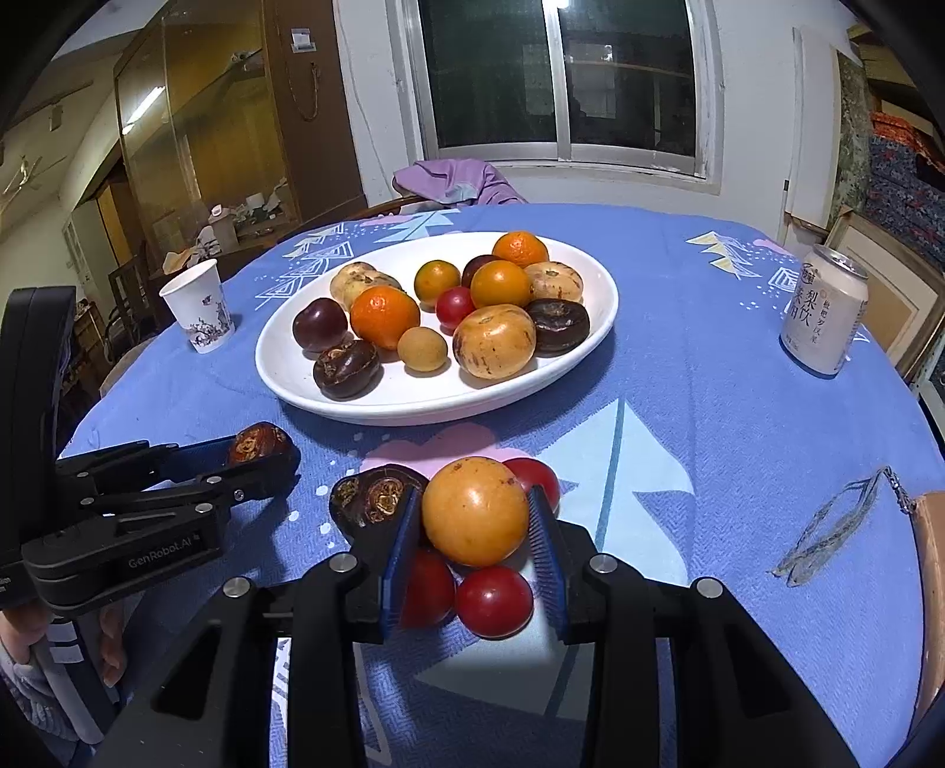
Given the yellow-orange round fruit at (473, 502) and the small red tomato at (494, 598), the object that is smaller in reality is the small red tomato.
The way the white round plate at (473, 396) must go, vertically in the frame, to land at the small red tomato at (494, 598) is down.
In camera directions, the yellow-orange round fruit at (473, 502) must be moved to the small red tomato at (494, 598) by 6 millimeters to the right, 33 millimeters down and 2 millimeters back.
